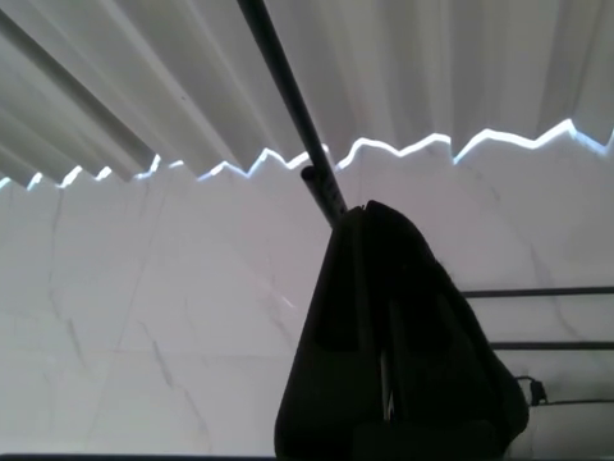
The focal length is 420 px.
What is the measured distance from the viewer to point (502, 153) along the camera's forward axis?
129.3cm

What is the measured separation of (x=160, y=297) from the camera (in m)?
1.45

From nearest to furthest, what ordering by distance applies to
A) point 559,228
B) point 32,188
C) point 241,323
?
point 559,228 < point 241,323 < point 32,188

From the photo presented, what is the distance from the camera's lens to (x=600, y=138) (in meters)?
1.19

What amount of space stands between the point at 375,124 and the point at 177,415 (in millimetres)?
1079

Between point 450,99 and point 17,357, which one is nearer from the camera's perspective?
point 450,99

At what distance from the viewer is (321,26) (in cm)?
104.8

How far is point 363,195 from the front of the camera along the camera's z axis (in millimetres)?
1367

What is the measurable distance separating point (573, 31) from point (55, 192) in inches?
76.60

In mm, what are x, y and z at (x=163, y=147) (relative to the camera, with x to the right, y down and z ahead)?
(-537, -310, 1591)

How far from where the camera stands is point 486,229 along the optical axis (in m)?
1.20

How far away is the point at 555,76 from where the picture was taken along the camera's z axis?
1.05m

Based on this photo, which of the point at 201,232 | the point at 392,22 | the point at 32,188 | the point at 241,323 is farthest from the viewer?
the point at 32,188

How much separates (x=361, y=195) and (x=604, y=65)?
74.7 centimetres

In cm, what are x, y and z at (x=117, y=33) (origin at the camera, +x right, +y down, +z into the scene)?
(-50.7, -52.7, 113.7)

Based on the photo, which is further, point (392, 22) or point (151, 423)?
point (151, 423)

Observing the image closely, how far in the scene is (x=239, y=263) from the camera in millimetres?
1407

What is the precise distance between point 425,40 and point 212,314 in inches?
40.04

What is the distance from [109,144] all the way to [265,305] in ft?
2.82

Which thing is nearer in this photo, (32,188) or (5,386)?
(5,386)

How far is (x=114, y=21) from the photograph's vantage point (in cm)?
110.2

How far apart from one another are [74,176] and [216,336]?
104.7 centimetres

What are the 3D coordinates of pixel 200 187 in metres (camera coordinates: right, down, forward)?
(-0.401, -0.162, 1.600)
